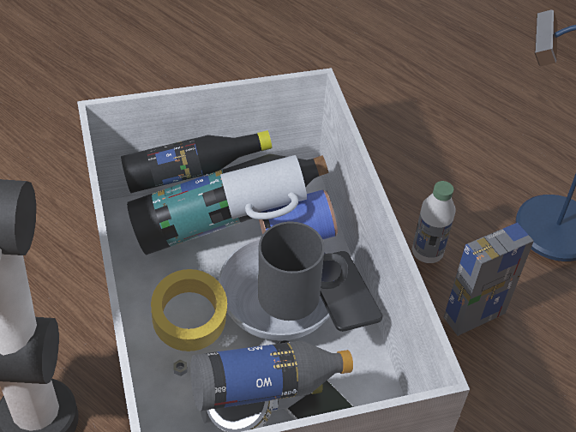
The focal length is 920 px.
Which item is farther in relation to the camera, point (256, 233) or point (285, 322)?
point (256, 233)

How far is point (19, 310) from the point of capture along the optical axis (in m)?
1.073

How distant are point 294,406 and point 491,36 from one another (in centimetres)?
96.6

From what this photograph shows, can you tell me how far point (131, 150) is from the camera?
1.489m

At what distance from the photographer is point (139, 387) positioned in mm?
1334

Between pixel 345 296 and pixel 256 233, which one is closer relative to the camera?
pixel 345 296

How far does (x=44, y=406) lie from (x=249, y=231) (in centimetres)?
46.0

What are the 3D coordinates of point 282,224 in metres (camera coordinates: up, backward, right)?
(-0.011, -1.290, -0.008)

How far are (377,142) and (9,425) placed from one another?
806 millimetres

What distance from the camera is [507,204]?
1.599 meters

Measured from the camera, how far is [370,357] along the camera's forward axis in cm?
138.2

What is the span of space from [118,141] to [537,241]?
2.309ft

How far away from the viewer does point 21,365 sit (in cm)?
111.2

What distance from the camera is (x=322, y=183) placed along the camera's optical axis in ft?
5.272

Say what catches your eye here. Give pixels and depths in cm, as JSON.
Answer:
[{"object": "box", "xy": [487, 278], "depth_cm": 131.9}, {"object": "bottle", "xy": [262, 373], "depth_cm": 114.4}]

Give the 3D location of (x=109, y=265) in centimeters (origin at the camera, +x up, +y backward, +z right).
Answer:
(-6.4, -120.2, -23.2)

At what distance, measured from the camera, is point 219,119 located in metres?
1.486
